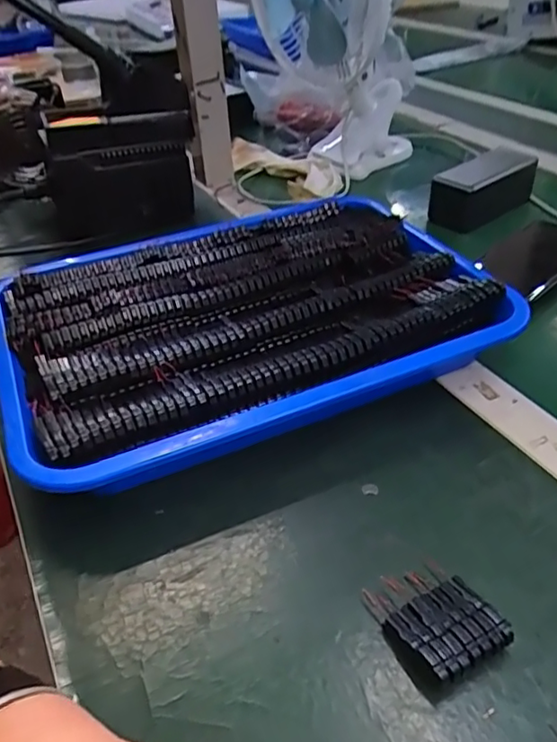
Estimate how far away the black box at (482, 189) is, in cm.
65.6
